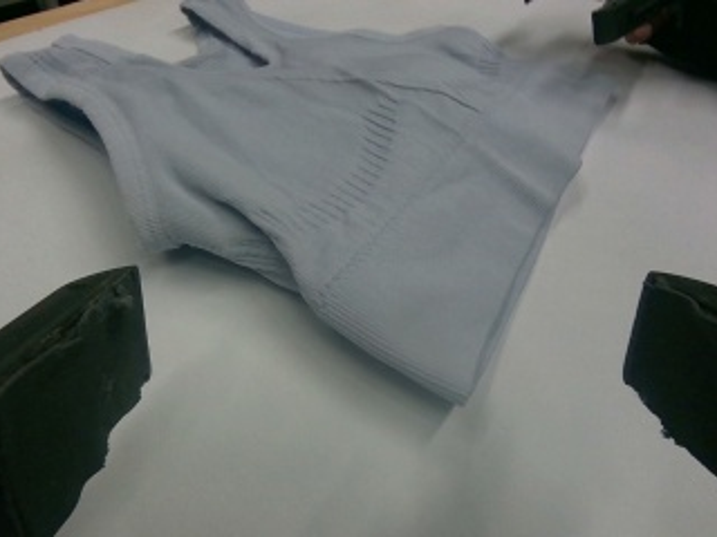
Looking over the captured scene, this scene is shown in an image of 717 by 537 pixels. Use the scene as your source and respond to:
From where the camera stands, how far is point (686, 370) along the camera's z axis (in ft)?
0.258

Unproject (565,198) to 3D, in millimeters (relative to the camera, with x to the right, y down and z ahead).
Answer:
(108, -37, 258)

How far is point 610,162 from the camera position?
11.27 inches

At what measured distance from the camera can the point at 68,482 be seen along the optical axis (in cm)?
6.6

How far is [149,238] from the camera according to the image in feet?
0.626

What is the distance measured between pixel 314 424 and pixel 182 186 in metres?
0.110

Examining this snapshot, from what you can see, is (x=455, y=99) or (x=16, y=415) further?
(x=455, y=99)

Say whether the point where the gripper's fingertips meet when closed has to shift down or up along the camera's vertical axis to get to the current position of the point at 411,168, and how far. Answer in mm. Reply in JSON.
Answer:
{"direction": "up", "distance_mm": 62}

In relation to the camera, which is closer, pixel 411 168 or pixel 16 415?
pixel 16 415

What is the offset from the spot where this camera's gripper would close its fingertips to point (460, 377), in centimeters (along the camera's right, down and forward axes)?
(2.9, 3.0, 5.4)

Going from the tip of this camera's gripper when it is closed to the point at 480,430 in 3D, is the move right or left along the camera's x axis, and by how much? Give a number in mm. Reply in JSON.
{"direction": "right", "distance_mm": 35}

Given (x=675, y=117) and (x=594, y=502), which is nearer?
(x=594, y=502)

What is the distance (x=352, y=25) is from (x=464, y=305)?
0.324m

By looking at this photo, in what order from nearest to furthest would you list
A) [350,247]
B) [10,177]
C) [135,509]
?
[135,509] < [350,247] < [10,177]

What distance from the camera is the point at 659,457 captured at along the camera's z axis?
16.1 centimetres

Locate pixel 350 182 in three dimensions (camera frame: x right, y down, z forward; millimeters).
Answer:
(-4, -44, 250)

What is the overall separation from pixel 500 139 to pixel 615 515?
19.9 centimetres

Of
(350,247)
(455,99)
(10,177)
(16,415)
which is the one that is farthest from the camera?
(455,99)

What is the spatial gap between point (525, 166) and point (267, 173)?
5.60 inches

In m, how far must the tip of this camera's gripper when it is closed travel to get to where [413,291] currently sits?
0.087

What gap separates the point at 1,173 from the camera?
9.69 inches

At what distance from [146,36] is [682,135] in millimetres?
394

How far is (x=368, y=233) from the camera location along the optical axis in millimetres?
225

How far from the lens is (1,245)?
0.690 feet

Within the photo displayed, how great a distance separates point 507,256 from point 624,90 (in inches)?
8.60

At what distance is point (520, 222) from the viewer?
241mm

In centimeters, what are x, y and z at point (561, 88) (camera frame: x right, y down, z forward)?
(14.2, -12.7, 34.5)
